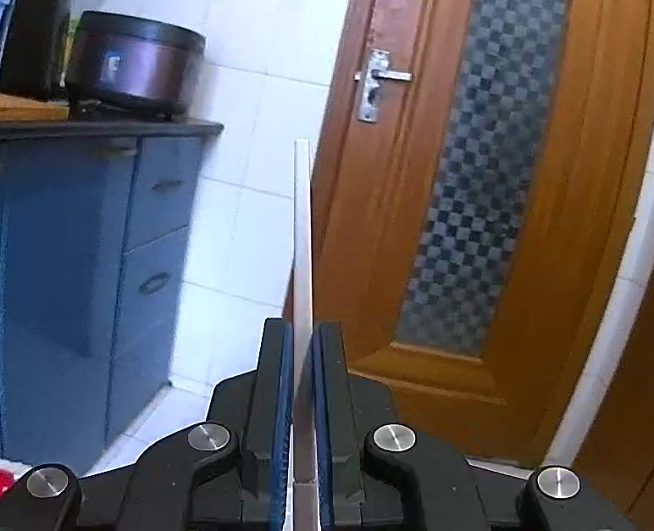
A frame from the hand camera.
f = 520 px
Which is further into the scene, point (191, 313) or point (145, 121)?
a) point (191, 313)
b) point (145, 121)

a) point (191, 313)

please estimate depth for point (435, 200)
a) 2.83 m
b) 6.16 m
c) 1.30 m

c) 1.30 m

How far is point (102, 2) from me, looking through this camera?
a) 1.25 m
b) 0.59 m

a) 1.25 m

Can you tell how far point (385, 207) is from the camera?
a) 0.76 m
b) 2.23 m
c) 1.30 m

c) 1.30 m

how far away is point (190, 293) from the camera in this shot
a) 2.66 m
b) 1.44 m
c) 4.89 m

b) 1.44 m

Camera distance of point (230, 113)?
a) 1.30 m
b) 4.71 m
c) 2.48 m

a) 1.30 m

